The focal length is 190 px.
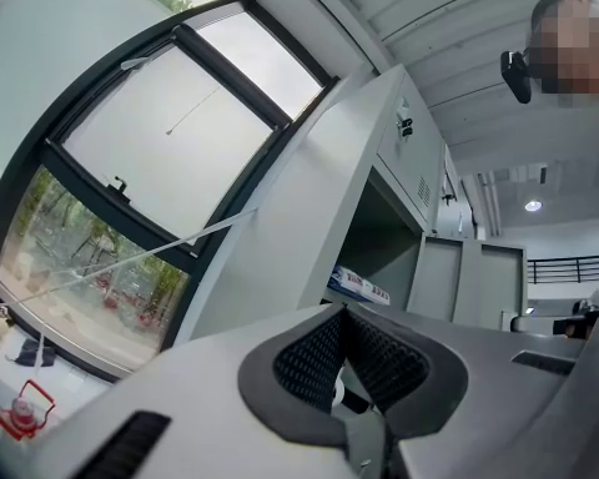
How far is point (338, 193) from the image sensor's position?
0.262 meters

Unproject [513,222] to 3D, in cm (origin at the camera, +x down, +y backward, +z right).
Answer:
(-25.7, -343.1, 634.2)

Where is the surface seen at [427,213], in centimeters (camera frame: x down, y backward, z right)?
(-5.9, -40.8, 32.5)

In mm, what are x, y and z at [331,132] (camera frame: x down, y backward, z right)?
(-292, -459, 79)

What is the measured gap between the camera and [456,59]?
69.7 centimetres

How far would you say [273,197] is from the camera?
0.523 metres

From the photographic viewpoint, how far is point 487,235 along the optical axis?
4133mm

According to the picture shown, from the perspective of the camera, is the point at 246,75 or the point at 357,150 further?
the point at 246,75

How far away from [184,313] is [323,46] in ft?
5.788

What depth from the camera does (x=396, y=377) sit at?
6.7 cm

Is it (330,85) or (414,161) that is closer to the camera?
(414,161)

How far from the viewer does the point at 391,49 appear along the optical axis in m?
0.910

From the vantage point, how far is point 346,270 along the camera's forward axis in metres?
0.297

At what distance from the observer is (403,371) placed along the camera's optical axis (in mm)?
63

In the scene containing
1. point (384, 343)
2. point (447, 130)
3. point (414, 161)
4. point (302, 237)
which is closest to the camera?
point (384, 343)

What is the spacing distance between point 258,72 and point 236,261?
3.667 ft

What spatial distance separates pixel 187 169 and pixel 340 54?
1.258 meters

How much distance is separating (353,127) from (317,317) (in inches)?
15.87

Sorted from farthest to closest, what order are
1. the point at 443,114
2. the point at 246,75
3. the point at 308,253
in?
1. the point at 443,114
2. the point at 246,75
3. the point at 308,253

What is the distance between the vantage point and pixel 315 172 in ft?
1.255

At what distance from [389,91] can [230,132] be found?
0.760m

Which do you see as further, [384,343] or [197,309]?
[197,309]

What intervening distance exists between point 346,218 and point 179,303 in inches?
30.22
